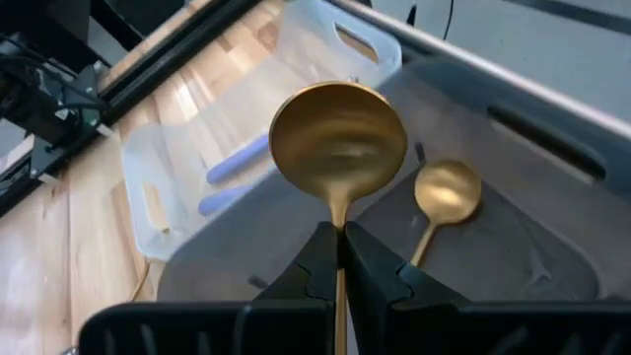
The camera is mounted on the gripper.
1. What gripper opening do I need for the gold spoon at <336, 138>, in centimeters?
Something like 3.9 centimeters.
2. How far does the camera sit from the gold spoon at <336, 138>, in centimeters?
I'd estimate 10.6 centimeters.
